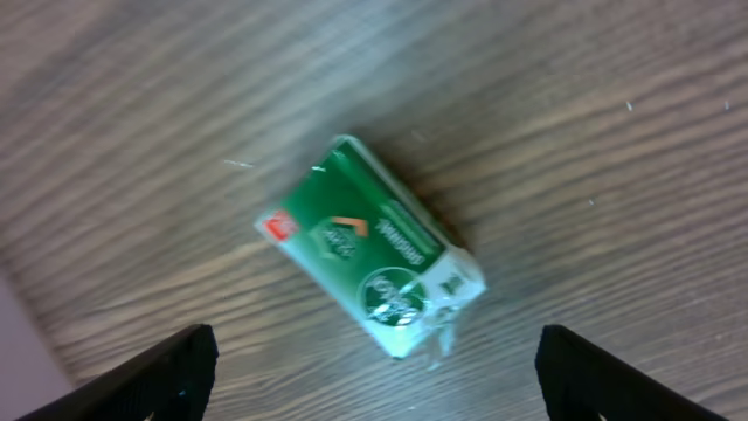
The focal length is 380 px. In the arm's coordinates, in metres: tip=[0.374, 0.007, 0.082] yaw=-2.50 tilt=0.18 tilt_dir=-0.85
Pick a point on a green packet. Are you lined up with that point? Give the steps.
Green packet: at (357, 232)
Going straight down, the gripper lands at: (373, 256)
Gap right in the image ≈ -0.007 m
Gap up in the image ≈ 0.010 m
Image right, in the arm's axes = (cos(yaw), sin(yaw)) = (cos(-2.50), sin(-2.50)) = (-0.801, -0.598)
Image up, in the arm's axes = (-sin(yaw), cos(yaw)) = (0.598, -0.801)
Move = gap right × image right + gap up × image up = -0.007 × (-0.801, -0.598) + 0.010 × (0.598, -0.801) = (0.012, -0.004) m
Goal = tip + move = (0.374, 0.007) + (0.012, -0.004) = (0.386, 0.003) m
Distance to move = √(0.012² + (-0.004)²) = 0.013 m
Lined up (within 0.02 m)? 0.013 < 0.02, so yes
